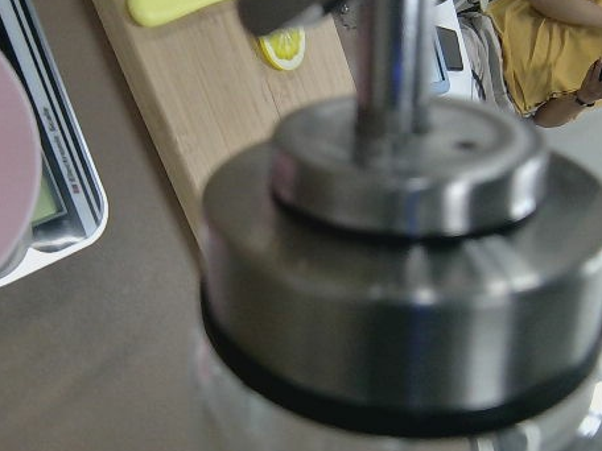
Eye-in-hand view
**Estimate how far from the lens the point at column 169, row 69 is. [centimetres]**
35.4 centimetres

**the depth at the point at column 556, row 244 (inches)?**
7.3 inches

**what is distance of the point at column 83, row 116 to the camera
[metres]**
0.323 metres

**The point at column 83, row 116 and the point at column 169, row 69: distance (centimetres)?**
5.9 centimetres

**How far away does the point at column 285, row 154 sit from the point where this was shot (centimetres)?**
18.4 centimetres

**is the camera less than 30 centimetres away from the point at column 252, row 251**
Yes

